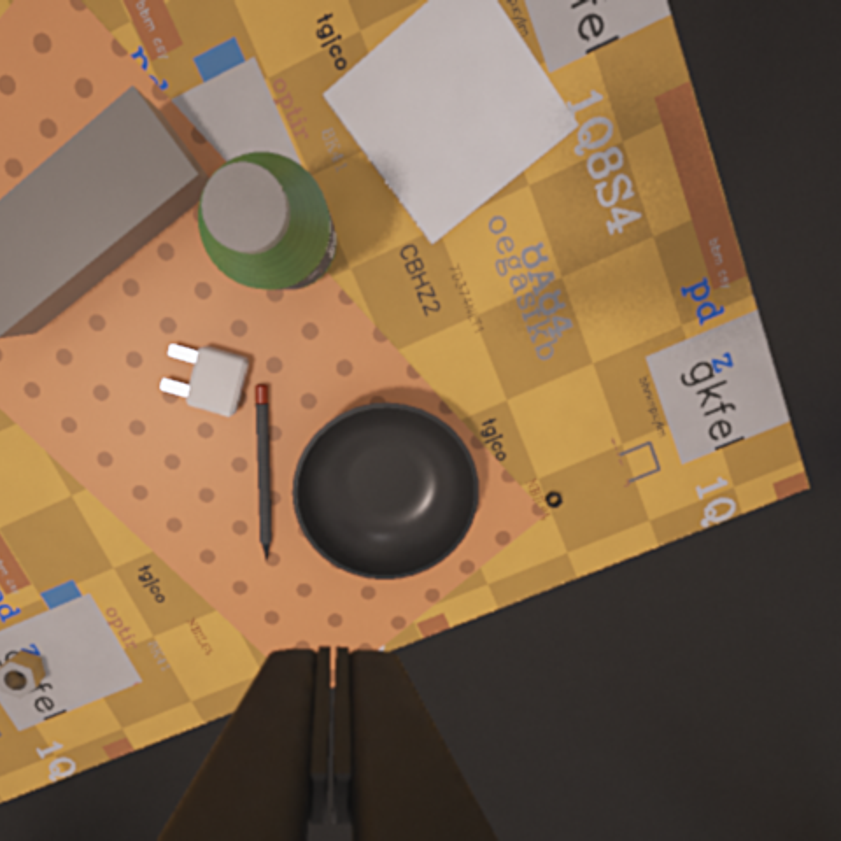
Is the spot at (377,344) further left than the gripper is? No.
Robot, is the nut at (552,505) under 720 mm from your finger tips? Yes.
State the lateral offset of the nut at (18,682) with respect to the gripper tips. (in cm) Centering the tool tip on the nut at (18,682) calls for a sideways translation of 22.8 cm to the left.
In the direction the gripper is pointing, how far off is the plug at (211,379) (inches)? The plug at (211,379) lies ahead of the gripper tips, along the gripper axis, by 10.4 in.
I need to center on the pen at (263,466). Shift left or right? In the photo, the pen at (263,466) is found to the left of the gripper.
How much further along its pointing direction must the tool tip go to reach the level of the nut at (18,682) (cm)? Counting only the direction the gripper points, the nut at (18,682) is ahead of the jaw tips by 27.4 cm.
